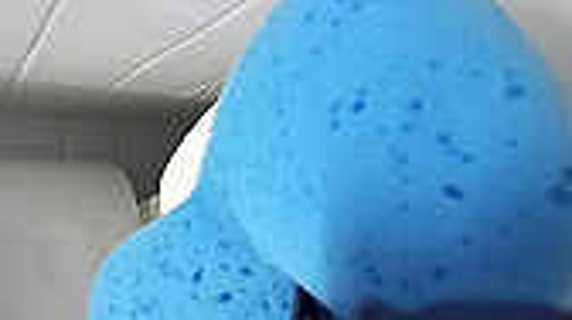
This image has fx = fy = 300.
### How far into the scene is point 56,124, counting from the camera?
19.7 in, roughly.

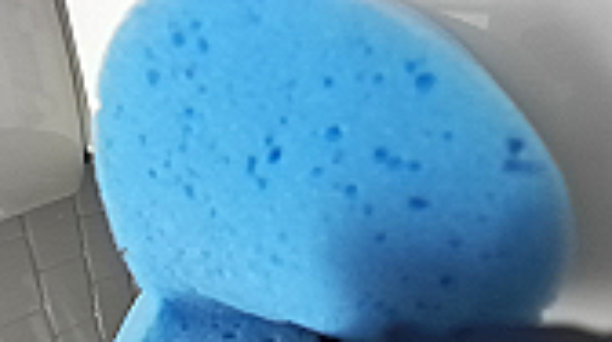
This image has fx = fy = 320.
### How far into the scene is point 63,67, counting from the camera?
14.7 in, roughly.

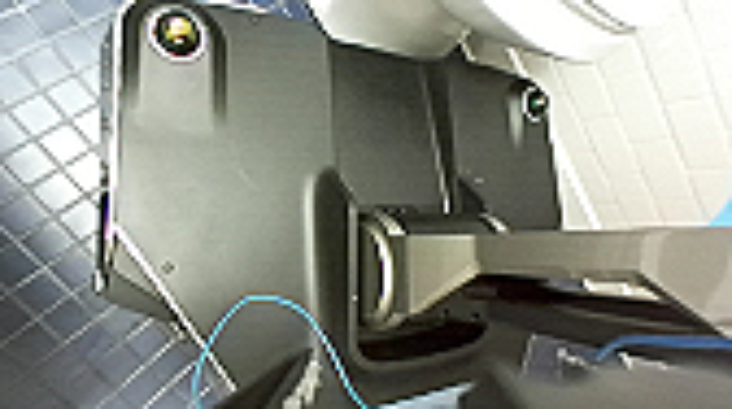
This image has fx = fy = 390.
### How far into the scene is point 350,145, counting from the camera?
20.5 in, roughly.

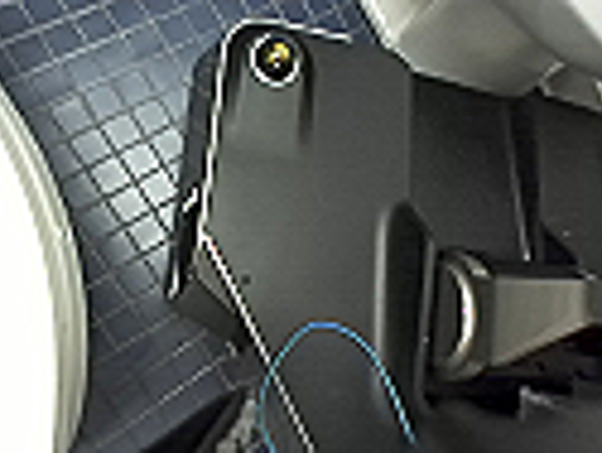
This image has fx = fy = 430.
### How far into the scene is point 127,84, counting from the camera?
26.8 in, roughly.

